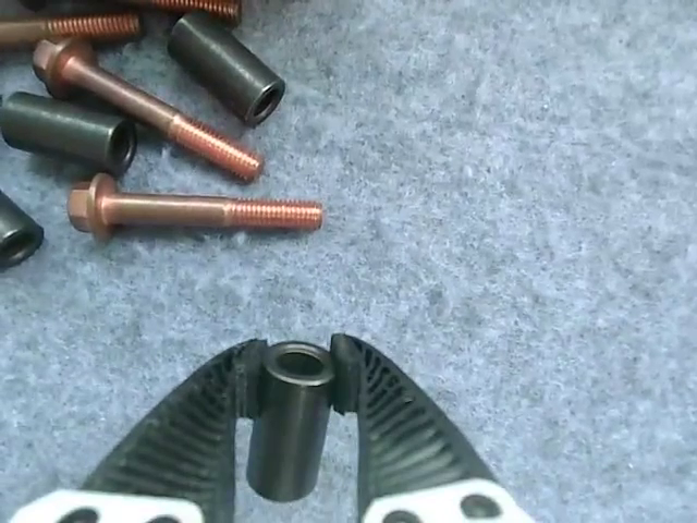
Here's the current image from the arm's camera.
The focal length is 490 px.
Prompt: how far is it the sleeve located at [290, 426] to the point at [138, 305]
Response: Approximately 7.2 cm

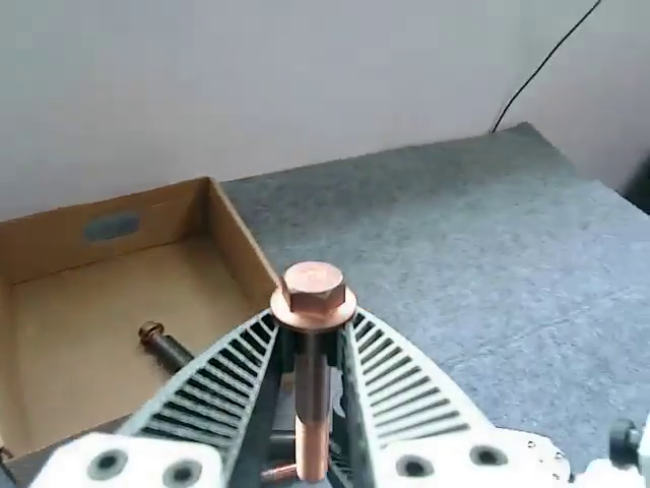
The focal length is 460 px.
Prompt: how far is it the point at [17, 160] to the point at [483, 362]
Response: Approximately 41.4 cm

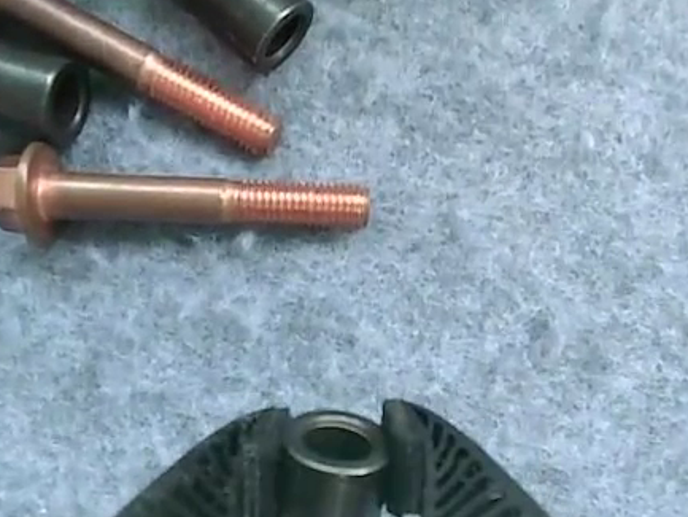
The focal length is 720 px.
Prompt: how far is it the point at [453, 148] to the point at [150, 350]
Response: Approximately 7.7 cm

